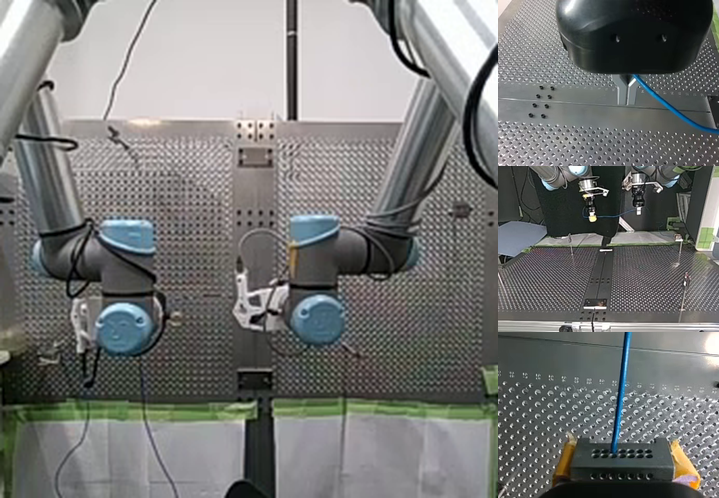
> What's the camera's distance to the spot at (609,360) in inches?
approximately 16.8 in
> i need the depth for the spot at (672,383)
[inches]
approximately 17.2 in
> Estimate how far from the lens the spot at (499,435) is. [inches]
approximately 18.6 in
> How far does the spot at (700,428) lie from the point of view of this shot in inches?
approximately 18.1 in
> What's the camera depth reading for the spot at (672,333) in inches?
approximately 16.2 in
